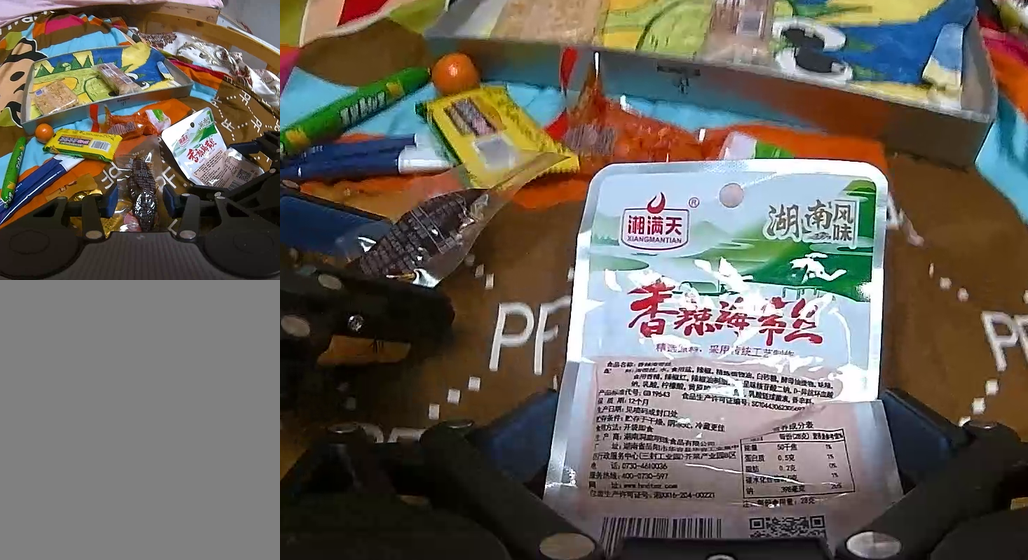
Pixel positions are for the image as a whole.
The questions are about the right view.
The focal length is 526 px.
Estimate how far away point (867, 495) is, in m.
0.112
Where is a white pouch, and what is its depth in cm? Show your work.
Position in the image: (727, 320)
Endpoints: (566, 355), (881, 350)
Size in the image = √((881 - 566)² + (355 - 350)²) = 315 px
Actual size ≈ 9.0 cm
Depth = focal length · actual size / size in the image = 526 · 9.0 / 315 = 15.0 cm
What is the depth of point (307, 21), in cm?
28.9
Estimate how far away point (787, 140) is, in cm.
25.6
